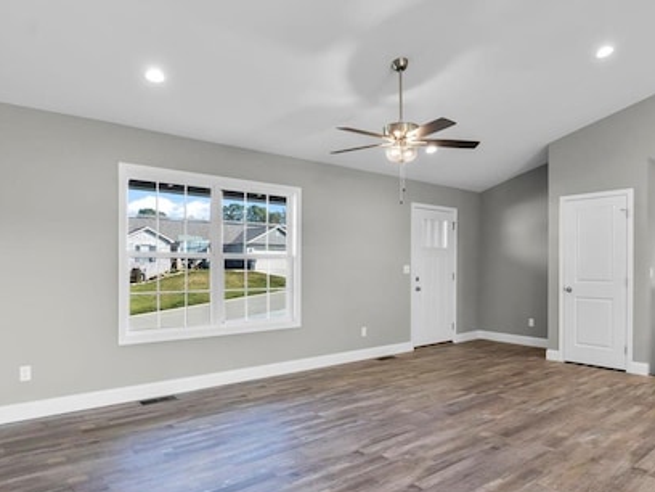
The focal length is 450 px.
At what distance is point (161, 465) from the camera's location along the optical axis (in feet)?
9.95

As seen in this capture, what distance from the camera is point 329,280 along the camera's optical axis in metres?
5.96

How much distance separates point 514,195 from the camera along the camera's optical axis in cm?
746

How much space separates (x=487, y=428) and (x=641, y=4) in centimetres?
371

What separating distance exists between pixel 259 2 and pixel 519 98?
9.85 ft

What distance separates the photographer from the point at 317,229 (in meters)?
5.86

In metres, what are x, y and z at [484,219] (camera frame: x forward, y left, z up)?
(7.97, -2.86, 0.47)

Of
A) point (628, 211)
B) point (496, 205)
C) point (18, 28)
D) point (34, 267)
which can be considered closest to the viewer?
point (18, 28)

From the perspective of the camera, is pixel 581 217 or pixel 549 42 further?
pixel 581 217

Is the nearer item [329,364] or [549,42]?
[549,42]

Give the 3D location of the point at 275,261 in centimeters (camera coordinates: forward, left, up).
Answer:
(563, 61, -20)

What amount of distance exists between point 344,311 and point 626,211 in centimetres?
377

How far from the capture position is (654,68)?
4.51 meters

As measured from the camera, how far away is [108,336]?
4.43m

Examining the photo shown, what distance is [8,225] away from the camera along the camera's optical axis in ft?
13.4

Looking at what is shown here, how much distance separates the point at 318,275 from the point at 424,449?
3.03 metres

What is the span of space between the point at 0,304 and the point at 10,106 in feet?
5.45

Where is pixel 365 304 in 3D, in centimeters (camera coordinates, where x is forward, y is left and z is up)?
(631, -56, -83)

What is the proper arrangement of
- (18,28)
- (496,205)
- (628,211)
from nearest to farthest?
(18,28) → (628,211) → (496,205)

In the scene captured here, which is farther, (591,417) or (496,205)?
(496,205)

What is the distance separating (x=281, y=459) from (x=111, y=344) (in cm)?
226

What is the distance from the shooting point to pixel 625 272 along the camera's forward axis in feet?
17.2

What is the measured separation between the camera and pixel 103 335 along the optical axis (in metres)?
4.41
